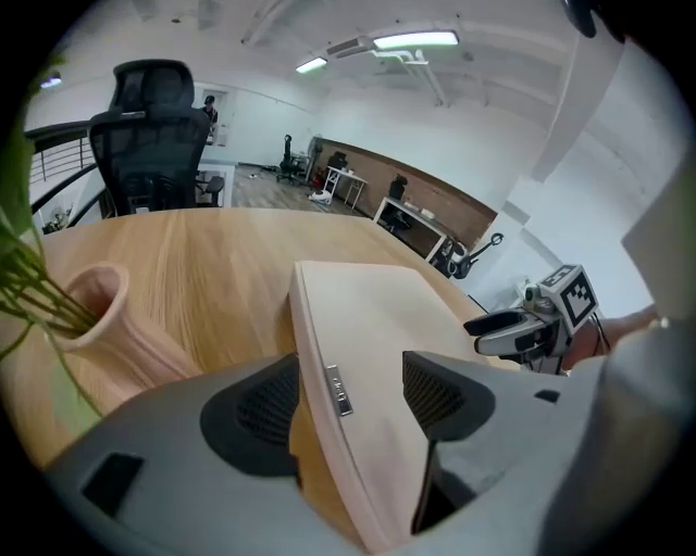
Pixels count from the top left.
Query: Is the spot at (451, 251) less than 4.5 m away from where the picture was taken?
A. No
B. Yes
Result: B
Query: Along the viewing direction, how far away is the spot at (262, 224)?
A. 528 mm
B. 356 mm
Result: B
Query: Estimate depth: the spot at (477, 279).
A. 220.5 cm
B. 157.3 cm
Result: A
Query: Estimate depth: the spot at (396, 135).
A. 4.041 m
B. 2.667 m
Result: B
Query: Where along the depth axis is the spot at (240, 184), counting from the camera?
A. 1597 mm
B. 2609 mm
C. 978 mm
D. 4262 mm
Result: B
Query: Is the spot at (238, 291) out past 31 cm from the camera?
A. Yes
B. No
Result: B
